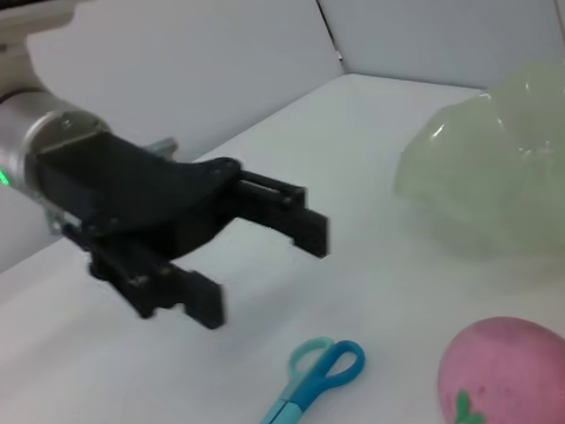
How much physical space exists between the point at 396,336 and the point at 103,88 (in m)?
0.534

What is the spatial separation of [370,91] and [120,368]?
1.502 feet

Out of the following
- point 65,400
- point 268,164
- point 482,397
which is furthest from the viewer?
point 268,164

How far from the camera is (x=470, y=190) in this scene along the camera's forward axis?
52.3 centimetres

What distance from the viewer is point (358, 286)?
0.495m

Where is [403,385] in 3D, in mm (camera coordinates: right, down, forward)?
(66, 95, 393)

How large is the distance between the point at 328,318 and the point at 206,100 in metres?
0.478

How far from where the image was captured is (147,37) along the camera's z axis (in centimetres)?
84.1

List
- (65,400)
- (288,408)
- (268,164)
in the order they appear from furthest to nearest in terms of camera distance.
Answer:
(268,164) > (65,400) > (288,408)

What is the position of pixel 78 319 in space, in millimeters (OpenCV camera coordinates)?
(-176, 93, 629)

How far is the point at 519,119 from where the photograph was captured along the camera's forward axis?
0.548m

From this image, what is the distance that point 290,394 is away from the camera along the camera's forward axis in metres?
0.409

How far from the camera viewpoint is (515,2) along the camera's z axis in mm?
605

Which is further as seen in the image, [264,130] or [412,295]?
[264,130]

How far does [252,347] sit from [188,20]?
498 millimetres

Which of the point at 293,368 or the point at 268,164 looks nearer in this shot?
the point at 293,368

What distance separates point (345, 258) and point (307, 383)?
139mm

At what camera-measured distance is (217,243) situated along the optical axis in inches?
25.43

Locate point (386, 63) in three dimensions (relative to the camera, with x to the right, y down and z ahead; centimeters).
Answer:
(12.4, -17.7, 84.9)

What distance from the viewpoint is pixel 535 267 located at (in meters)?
0.435

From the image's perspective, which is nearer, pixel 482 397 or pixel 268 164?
pixel 482 397

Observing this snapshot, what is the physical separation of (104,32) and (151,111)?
10.3 centimetres

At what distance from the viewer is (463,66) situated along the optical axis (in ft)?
2.361
